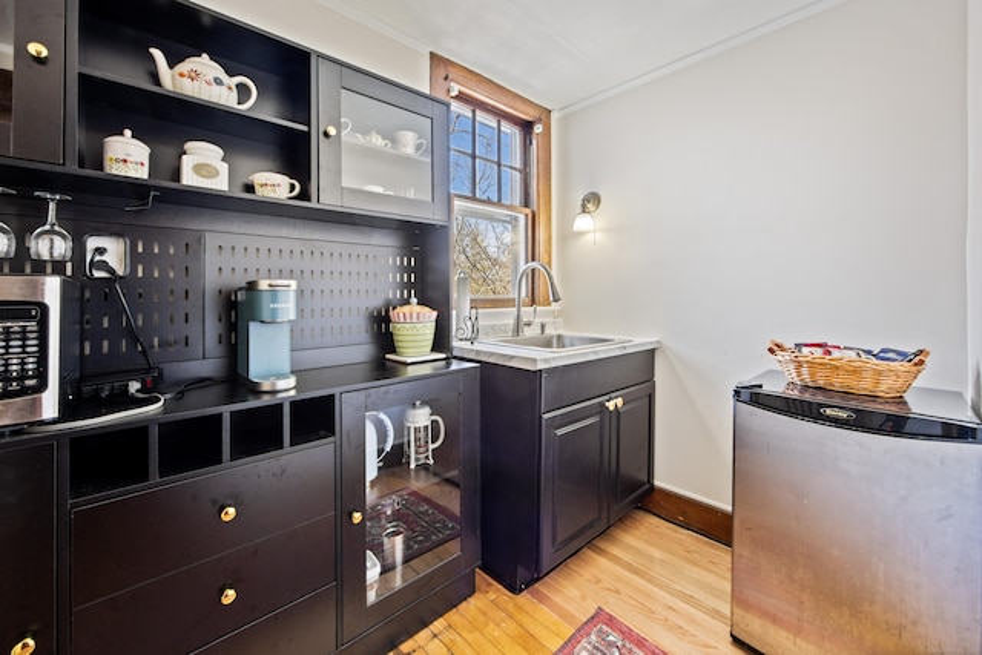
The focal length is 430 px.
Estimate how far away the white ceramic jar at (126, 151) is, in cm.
110.9
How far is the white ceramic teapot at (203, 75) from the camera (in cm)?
121.4
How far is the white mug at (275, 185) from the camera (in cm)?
135.7
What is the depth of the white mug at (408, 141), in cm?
165.1
